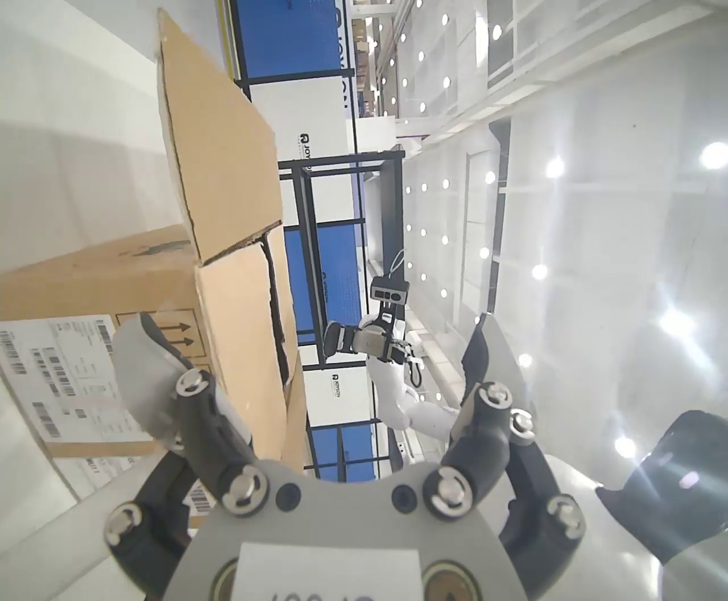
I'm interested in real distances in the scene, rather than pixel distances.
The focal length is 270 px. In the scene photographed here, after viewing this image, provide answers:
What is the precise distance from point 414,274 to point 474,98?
434.2 centimetres

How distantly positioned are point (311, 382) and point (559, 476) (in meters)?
3.69

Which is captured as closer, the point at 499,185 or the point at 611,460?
the point at 611,460

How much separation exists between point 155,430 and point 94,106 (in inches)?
14.12

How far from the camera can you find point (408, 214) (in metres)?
7.70

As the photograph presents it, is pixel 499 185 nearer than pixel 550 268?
No

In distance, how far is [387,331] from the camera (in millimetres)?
499

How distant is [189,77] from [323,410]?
437.2 cm

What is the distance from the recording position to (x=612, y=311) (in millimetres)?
3244

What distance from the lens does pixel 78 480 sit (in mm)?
186

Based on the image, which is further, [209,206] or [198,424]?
[209,206]

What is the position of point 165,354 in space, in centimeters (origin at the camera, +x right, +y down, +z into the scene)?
(-6.2, 1.7, 9.0)

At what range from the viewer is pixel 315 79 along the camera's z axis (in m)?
2.62

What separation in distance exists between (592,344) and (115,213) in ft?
15.92

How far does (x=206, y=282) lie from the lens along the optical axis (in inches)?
5.96

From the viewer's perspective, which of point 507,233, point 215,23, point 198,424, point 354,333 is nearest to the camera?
point 198,424

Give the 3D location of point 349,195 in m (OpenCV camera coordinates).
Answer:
(0.016, -1.240, 3.053)

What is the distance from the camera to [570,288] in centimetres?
378.5

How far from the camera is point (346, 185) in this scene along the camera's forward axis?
3008 millimetres

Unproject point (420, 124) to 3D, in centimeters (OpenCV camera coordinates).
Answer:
(151.0, -379.9, 557.9)

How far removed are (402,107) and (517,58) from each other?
2.51m

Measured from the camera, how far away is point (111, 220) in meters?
0.27

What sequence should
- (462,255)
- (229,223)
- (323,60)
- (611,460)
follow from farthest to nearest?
(462,255) → (611,460) → (323,60) → (229,223)
